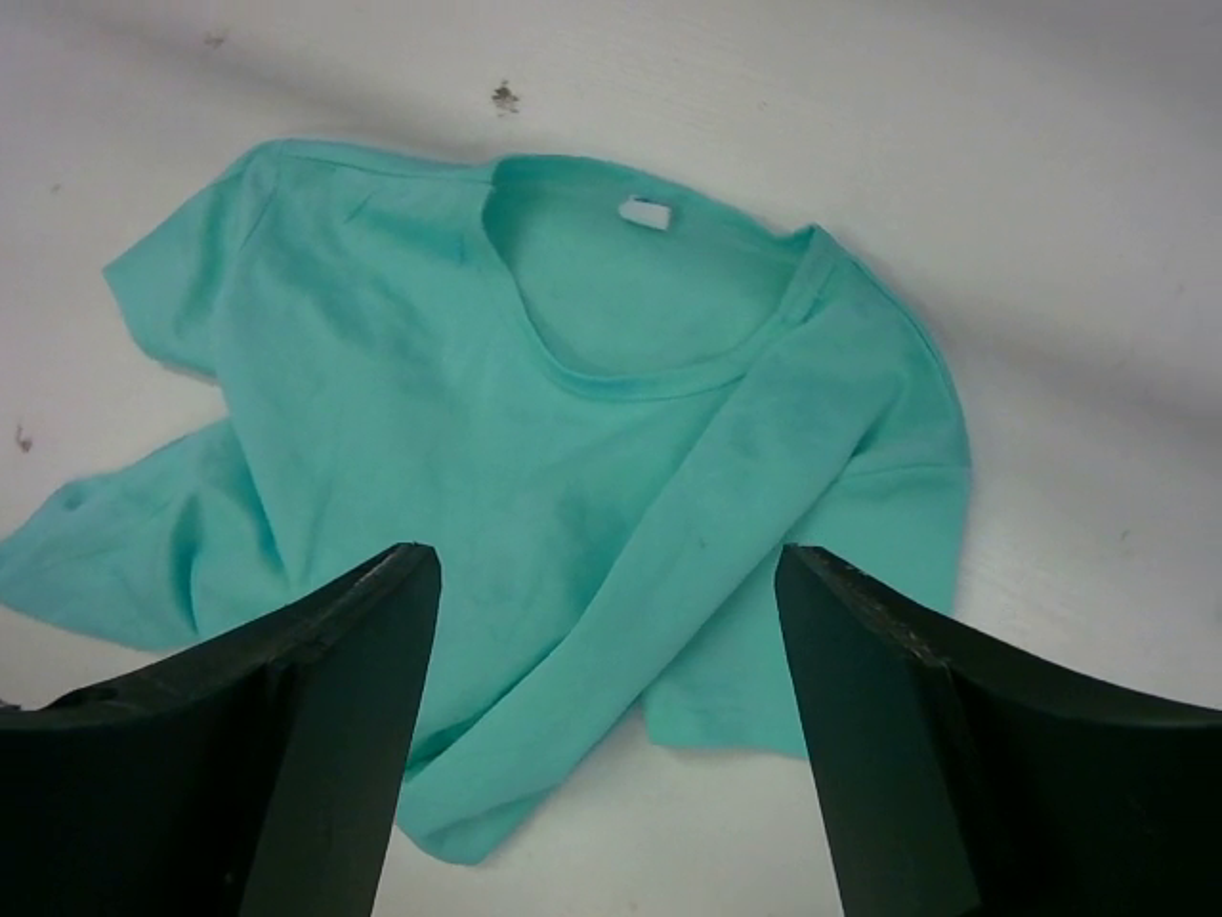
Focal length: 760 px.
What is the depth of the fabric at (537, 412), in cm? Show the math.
Physical size ≈ 29.3 cm
Opposite edges: (416, 731), (630, 170)
Size in the image = √((630 - 416)² + (731 - 170)²) = 600 px
Depth = focal length × physical size / size in the image = 760 × 29.3 / 600 = 37.1 cm
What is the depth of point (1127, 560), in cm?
33.0
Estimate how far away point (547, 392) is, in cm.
39.0
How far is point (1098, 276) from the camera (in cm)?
34.4
